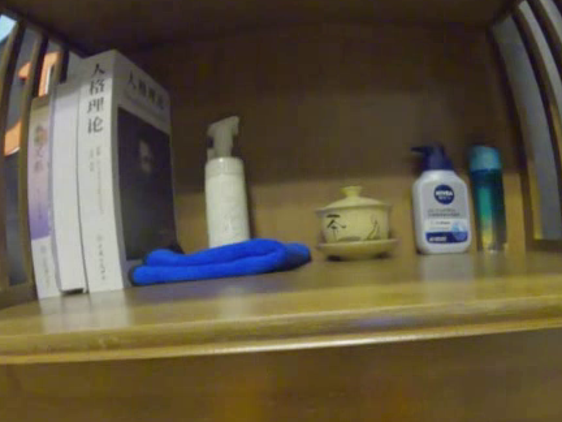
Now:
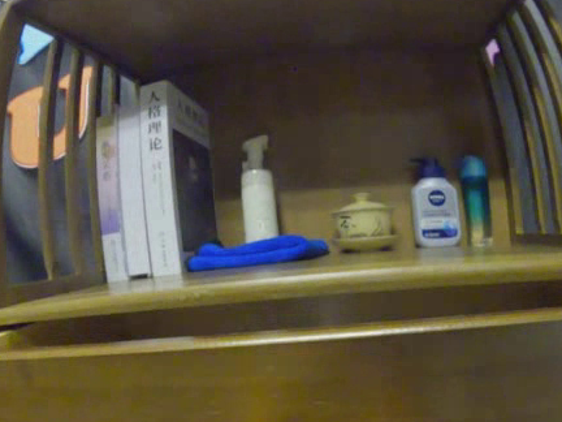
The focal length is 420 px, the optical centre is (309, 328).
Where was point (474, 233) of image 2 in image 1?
[484, 238]
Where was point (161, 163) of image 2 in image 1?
[101, 149]
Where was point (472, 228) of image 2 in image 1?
[483, 231]
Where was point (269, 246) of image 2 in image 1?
[238, 253]
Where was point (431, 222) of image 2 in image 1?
[436, 223]
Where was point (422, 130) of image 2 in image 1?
[423, 116]
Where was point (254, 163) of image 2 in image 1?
[221, 150]
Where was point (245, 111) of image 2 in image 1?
[212, 89]
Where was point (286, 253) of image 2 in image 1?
[259, 262]
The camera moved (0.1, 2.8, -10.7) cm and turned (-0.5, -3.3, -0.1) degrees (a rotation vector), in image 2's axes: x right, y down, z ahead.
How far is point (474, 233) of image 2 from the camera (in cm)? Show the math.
Match in image 1: (484, 238)
Lens distortion: too large to triangulate
Depth: about 53.4 cm
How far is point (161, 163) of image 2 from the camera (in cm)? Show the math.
Match in image 1: (101, 149)
Lens distortion: too large to triangulate
Depth: about 41.9 cm
